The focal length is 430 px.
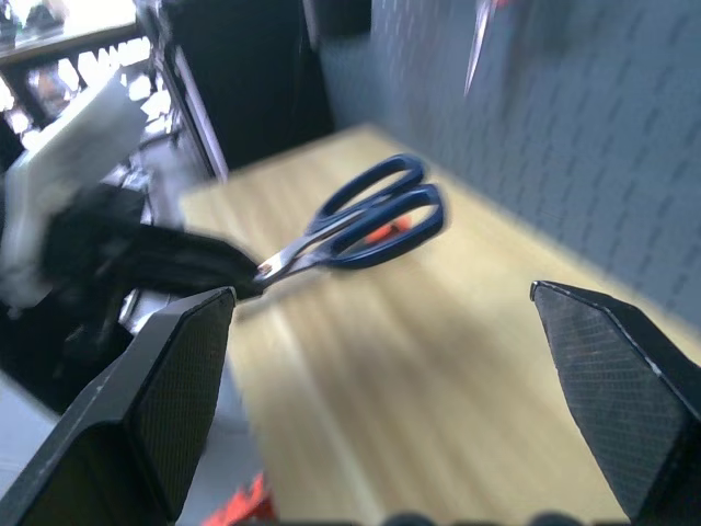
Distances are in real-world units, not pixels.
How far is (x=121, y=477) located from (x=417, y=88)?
0.48 m

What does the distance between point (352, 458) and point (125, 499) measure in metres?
0.20

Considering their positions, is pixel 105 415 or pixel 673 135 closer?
pixel 105 415

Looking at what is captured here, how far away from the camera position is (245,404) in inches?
10.99

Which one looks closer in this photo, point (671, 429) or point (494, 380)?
point (671, 429)

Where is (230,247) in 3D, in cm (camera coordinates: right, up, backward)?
(-6.3, 0.9, -23.1)

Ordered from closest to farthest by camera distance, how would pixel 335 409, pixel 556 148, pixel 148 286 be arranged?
1. pixel 148 286
2. pixel 335 409
3. pixel 556 148

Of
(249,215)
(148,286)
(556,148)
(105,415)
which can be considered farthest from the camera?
(249,215)

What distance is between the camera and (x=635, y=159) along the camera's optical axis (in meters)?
0.28

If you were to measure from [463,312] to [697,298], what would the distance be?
0.485 ft

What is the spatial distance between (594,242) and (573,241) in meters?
0.02

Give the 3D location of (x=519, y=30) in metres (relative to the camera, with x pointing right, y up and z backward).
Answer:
(0.129, 0.175, -0.316)

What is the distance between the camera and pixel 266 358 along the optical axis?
0.31 m

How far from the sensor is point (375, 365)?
0.932 ft

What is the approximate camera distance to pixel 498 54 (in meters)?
0.34

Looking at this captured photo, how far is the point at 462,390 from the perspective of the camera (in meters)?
0.26

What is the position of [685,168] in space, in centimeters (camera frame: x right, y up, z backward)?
(20.2, 5.7, -25.2)

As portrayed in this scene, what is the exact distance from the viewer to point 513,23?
31.9 cm

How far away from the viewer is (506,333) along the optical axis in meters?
0.28

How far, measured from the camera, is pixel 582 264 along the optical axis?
33.3cm

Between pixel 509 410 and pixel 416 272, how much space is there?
0.13m

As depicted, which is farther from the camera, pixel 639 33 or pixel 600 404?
pixel 639 33

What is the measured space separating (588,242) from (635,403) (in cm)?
31.1
